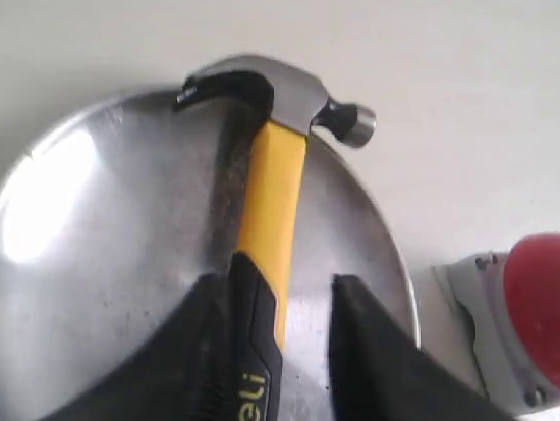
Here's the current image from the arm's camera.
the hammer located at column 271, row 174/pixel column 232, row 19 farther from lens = pixel column 232, row 19
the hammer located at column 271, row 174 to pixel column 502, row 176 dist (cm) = 23.3
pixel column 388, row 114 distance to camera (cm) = 34.5
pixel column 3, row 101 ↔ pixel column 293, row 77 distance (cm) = 13.2
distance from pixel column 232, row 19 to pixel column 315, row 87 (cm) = 9.1
